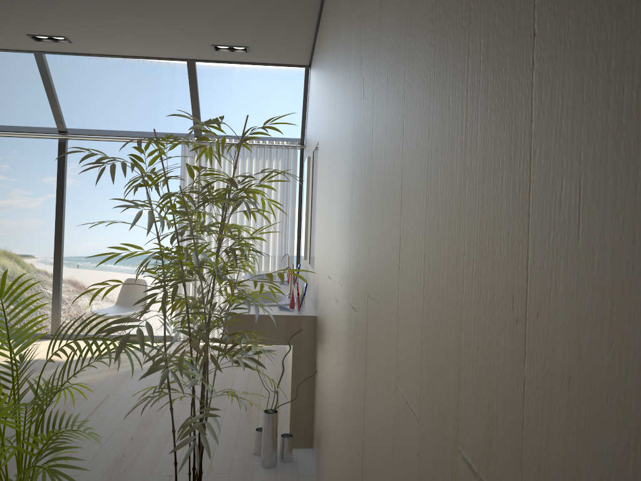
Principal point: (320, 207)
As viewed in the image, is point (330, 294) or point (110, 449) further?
point (110, 449)

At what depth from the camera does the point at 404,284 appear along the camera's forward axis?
101 centimetres

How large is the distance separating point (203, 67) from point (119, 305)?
11751 millimetres

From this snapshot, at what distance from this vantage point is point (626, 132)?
1.22ft

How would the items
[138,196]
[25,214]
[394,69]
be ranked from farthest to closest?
[138,196] > [25,214] > [394,69]

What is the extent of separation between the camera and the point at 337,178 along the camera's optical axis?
7.62 ft

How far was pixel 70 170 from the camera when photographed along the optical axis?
1494cm

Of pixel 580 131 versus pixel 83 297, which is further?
pixel 83 297

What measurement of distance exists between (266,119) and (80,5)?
40.1ft

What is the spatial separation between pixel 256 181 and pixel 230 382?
6.86 ft

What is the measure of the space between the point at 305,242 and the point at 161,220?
9.22 feet

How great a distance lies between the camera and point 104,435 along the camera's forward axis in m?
3.32

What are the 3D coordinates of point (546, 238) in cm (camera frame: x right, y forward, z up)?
(20, 48, -3)

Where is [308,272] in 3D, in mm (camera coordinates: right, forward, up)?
(-88, 4228, -500)

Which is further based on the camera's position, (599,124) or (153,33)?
(153,33)

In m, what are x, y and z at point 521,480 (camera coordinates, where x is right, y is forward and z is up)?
(0.19, 0.51, -0.25)

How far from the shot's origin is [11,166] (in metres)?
14.2

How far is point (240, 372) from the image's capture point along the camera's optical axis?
4.70 metres

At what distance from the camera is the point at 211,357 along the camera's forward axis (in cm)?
196

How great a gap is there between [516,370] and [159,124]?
1614 cm

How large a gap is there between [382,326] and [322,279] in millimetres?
1733

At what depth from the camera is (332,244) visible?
2.41 meters

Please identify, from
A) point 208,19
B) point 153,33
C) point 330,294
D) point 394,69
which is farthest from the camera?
point 153,33
